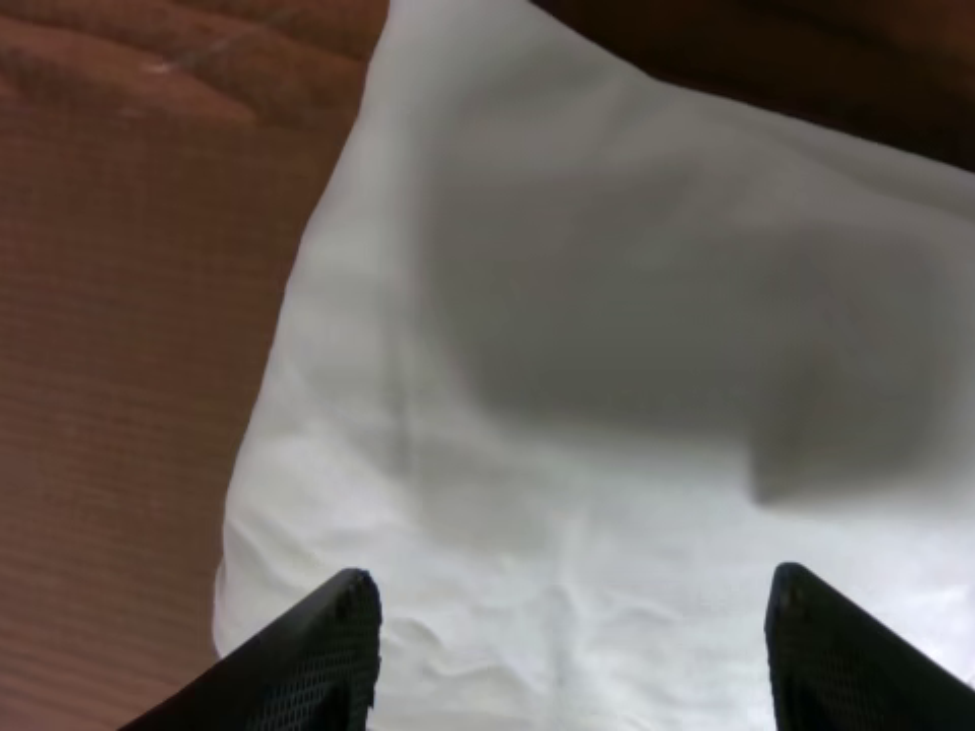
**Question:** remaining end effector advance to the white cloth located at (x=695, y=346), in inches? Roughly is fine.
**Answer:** 2in from the fingertips.

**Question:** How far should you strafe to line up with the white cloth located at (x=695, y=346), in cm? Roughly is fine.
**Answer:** Roughly 3cm right.

